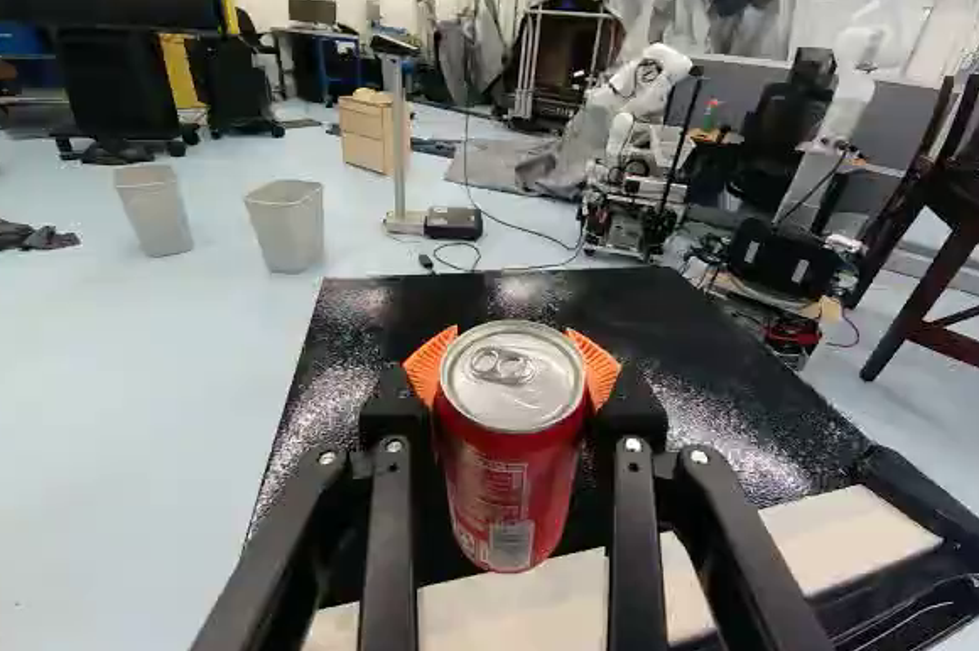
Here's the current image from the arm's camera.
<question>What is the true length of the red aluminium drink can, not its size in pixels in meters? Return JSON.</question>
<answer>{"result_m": 0.1}</answer>
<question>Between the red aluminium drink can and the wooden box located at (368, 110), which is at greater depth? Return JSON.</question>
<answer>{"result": "wooden box"}</answer>
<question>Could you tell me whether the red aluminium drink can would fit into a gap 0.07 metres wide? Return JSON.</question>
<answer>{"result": true}</answer>
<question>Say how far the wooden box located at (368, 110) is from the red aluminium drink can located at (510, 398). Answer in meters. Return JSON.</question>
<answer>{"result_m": 3.5}</answer>
